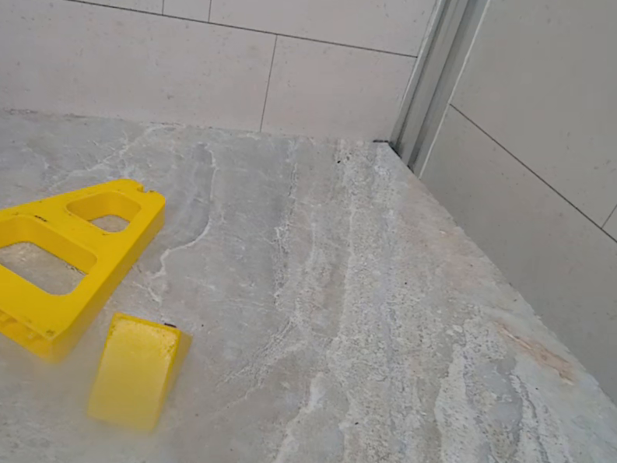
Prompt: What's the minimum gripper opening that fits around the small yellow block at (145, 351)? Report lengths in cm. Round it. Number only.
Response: 3

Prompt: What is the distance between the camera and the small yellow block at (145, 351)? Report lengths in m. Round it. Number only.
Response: 0.22

